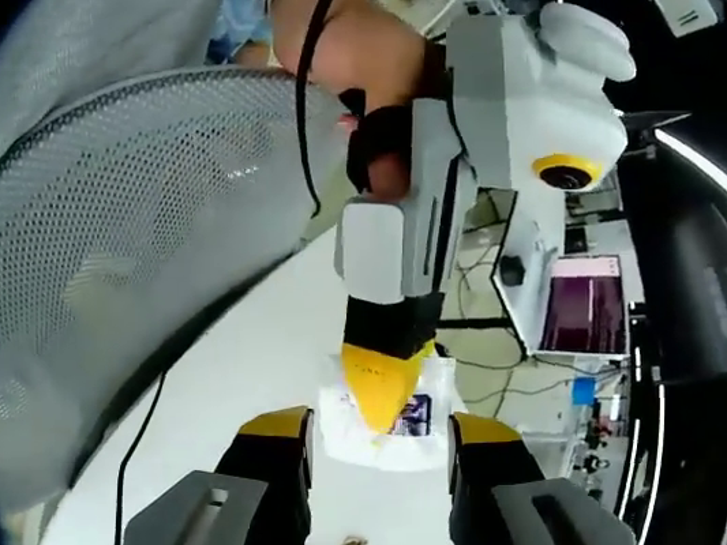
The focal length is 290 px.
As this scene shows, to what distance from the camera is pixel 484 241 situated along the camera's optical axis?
6.052ft

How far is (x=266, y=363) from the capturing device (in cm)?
30.0

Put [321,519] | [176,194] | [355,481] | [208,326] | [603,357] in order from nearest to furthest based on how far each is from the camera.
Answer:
[176,194]
[208,326]
[321,519]
[355,481]
[603,357]

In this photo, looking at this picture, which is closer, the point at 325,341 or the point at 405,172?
the point at 405,172

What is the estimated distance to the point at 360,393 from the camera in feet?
0.323

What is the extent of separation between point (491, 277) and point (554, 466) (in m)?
0.941

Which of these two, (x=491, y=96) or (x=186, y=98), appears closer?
(x=491, y=96)

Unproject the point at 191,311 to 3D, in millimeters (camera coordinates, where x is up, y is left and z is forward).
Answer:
(-38, 177, 257)

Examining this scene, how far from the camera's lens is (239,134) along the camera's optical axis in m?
0.135

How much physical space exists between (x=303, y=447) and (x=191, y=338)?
9.60 inches

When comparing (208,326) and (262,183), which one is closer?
(262,183)

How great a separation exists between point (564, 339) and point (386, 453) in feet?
1.943

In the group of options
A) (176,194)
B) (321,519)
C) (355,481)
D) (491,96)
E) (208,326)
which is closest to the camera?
(491,96)

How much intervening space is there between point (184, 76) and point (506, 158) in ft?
0.435

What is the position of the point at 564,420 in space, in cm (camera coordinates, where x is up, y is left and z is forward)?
(-136.7, -184.6, 193.9)

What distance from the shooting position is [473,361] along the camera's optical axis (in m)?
2.134

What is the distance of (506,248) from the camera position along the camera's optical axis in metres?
0.519

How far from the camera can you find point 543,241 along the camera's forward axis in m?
0.727

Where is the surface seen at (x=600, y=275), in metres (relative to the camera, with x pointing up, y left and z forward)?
(-0.003, -0.613, 0.564)

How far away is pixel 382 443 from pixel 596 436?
6.455 metres

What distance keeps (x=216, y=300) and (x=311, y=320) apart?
120mm

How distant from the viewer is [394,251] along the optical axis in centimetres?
7.1

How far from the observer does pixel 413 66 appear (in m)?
0.077
